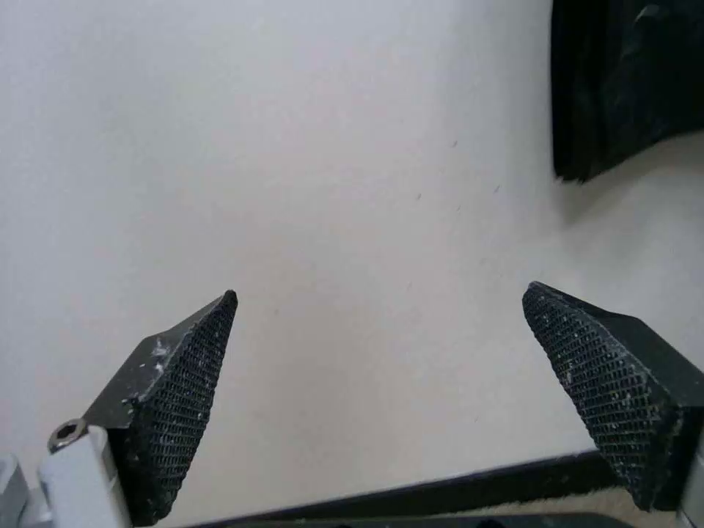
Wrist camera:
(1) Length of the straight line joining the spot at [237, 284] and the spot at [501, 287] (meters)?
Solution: roughly 0.364 meters
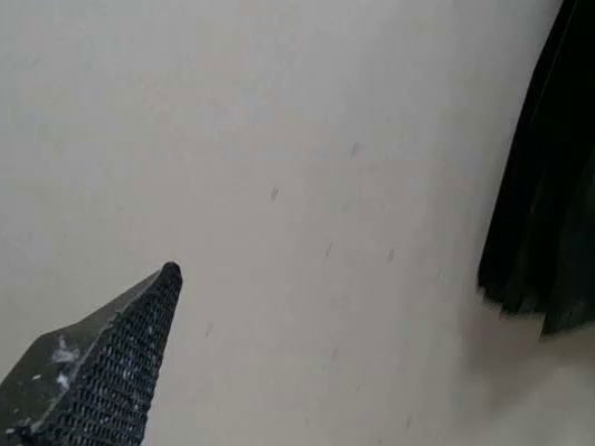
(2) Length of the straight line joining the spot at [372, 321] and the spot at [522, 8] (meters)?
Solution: roughly 0.195 meters
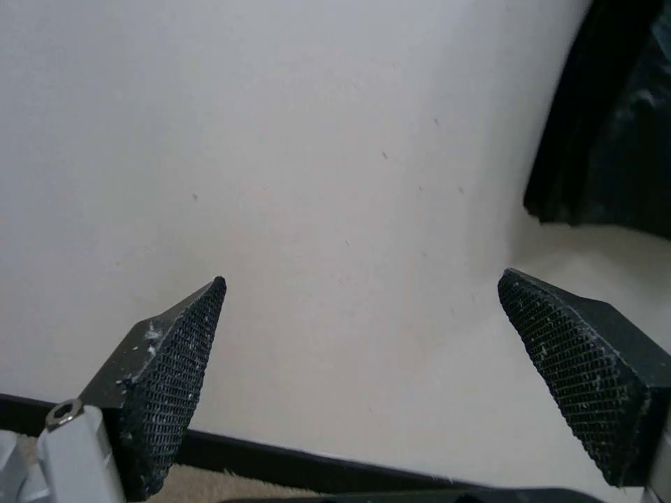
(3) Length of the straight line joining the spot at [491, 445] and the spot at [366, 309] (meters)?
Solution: roughly 0.236 meters
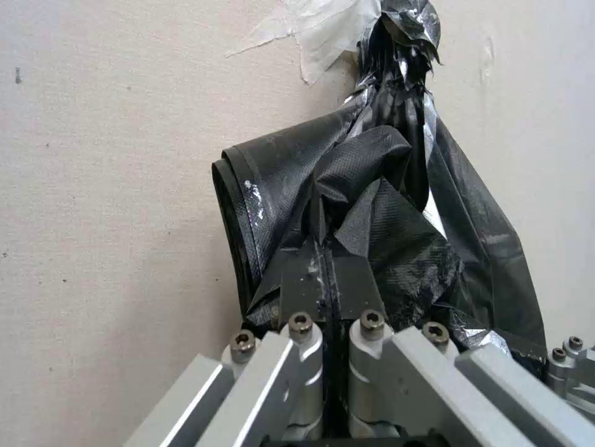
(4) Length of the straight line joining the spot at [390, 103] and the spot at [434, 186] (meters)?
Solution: roughly 0.047 meters
